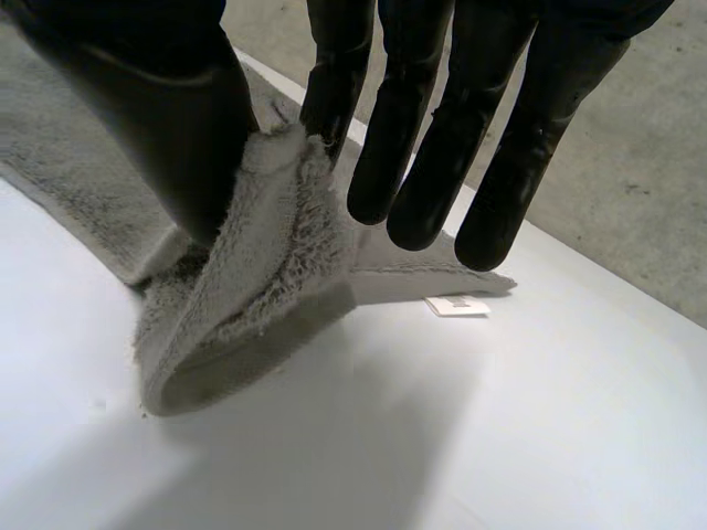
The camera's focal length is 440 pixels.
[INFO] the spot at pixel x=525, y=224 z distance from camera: 607 mm
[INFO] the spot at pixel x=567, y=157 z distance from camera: 590 mm
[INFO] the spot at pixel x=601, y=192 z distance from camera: 580 mm
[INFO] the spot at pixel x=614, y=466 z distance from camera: 203 mm
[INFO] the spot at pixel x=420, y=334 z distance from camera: 211 mm
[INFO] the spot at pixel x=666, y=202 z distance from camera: 548 mm
